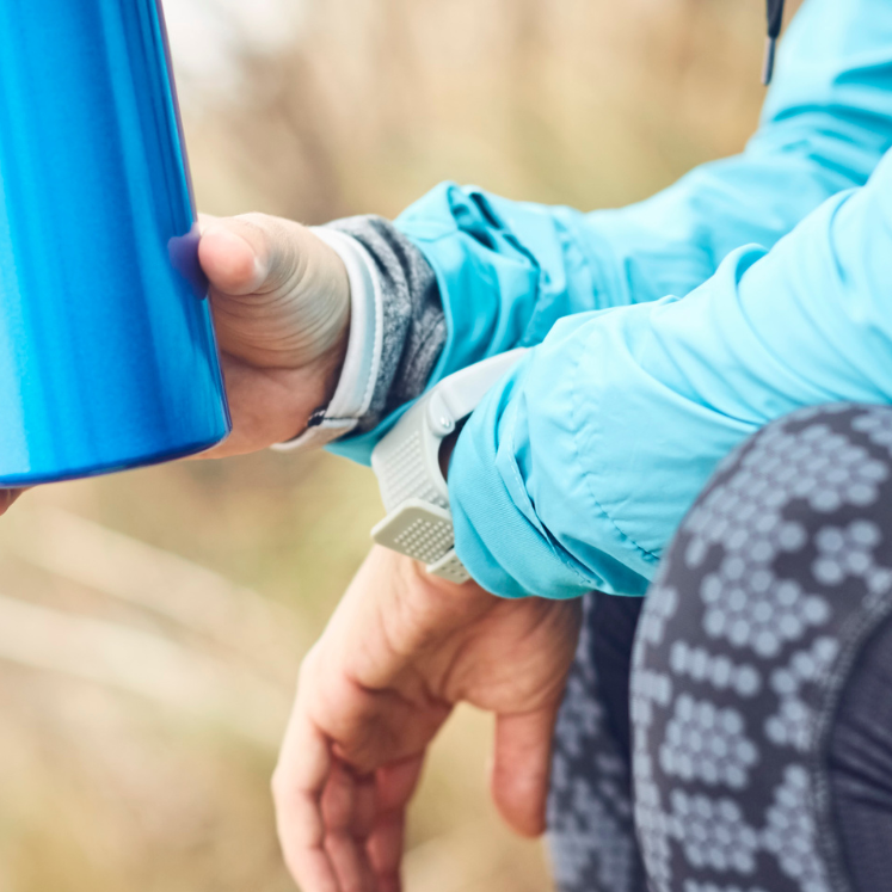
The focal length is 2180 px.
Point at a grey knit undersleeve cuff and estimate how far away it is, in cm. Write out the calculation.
Location: (400, 314)
Edges: (387, 220), (407, 403)
Apparent size = √((407 - 387)² + (403 - 220)²) = 184 px
True size ≈ 5.7 cm
Depth = focal length · true size / apparent size = 2180 · 5.7 / 184 = 67.5 cm
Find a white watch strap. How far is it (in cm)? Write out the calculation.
Location: (423, 468)
Edges: (404, 553), (462, 368)
Apparent size = √((462 - 404)² + (553 - 368)²) = 194 px
True size ≈ 5.8 cm
Depth = focal length · true size / apparent size = 2180 · 5.8 / 194 = 65.2 cm
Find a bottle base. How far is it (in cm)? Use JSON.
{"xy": [88, 468], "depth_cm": 57.5}
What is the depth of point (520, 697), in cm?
72.1
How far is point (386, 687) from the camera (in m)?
0.719
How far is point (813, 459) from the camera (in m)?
0.501
